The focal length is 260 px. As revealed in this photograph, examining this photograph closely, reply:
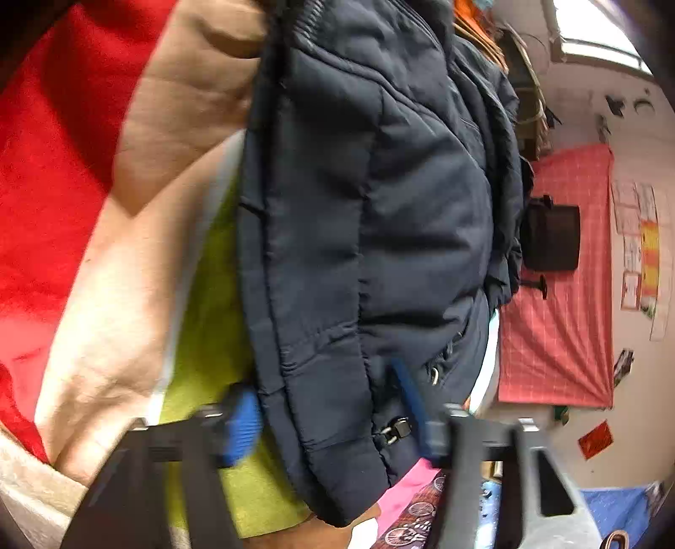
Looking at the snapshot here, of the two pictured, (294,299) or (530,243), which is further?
(530,243)

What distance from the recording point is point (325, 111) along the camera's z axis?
8.3 centimetres

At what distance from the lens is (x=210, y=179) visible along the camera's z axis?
0.291ft

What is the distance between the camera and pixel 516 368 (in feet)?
5.21

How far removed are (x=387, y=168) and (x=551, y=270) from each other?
1824 millimetres

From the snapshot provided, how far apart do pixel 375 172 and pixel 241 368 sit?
10.4 cm

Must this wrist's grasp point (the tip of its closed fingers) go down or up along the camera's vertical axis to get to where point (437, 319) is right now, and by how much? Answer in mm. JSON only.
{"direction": "up", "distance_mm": 22}

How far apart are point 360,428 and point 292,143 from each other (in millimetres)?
124

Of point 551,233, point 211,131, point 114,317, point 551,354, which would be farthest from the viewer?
point 551,354

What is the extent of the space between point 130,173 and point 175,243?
35mm

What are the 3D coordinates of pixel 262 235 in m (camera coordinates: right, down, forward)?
(-0.025, -0.021, 0.088)

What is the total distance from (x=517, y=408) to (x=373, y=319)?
2.27 metres

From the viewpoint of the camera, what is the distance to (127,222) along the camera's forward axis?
0.07 m

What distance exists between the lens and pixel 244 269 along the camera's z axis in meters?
0.09

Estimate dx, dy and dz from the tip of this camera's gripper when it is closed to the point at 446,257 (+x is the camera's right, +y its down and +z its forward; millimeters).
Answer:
(62, -56, 5)

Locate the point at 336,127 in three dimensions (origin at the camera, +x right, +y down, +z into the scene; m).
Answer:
(0.001, -0.066, 0.088)

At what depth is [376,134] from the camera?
95mm

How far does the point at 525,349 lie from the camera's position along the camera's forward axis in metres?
1.53

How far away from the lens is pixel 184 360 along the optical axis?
0.09 metres

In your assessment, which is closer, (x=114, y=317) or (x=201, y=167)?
(x=114, y=317)

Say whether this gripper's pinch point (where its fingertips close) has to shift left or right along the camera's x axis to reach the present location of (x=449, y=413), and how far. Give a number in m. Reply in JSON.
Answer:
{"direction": "right", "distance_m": 0.038}

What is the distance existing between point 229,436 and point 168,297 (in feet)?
0.18

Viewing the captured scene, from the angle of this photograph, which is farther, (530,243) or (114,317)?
(530,243)

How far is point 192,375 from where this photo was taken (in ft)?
0.31

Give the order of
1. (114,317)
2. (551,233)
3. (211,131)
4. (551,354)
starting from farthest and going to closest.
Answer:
(551,354)
(551,233)
(211,131)
(114,317)

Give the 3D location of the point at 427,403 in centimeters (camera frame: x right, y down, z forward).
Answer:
(3.2, 3.8, 8.1)

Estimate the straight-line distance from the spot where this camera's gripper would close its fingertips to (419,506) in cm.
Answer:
94.1
